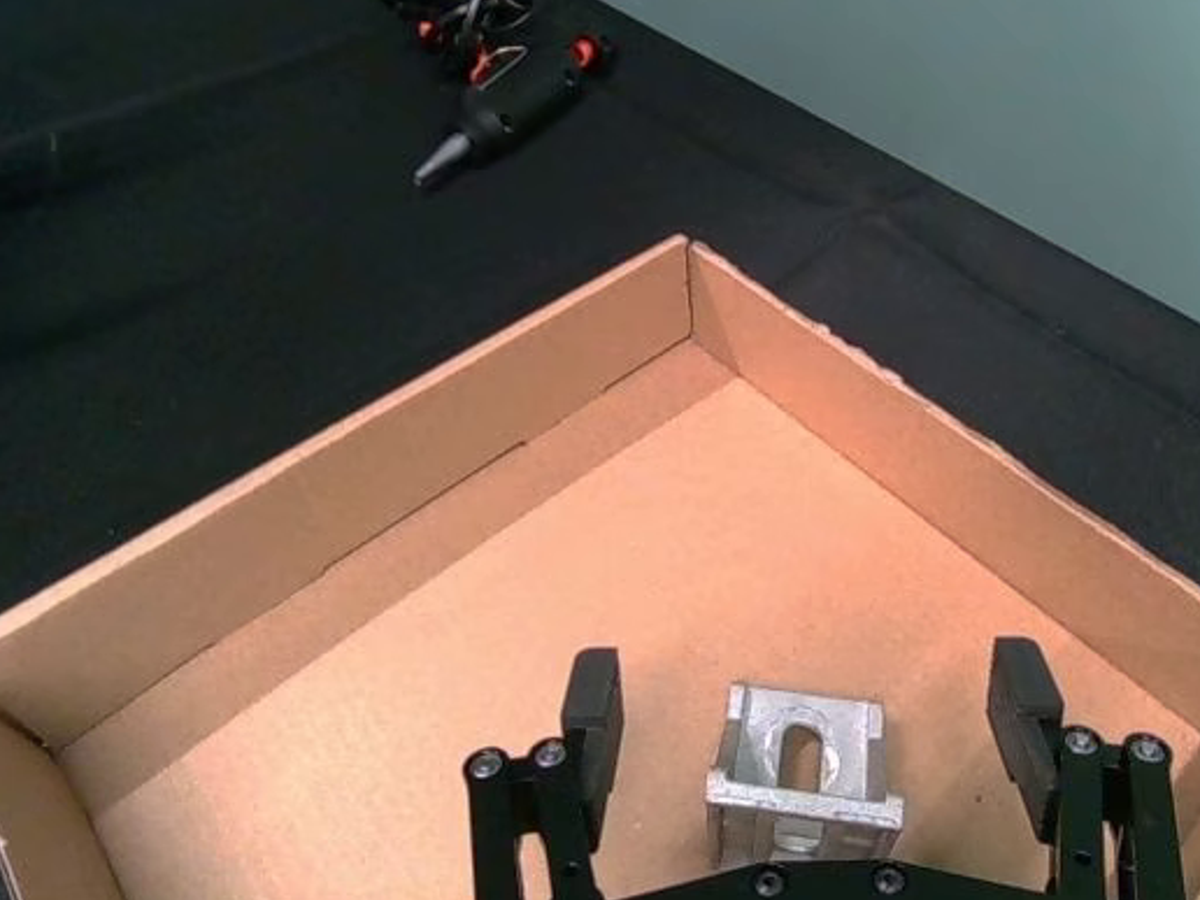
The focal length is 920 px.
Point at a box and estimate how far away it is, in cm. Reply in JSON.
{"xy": [661, 473], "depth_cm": 26.3}
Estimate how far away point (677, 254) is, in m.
0.27
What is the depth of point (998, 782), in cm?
20.5
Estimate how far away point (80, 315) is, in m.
0.31
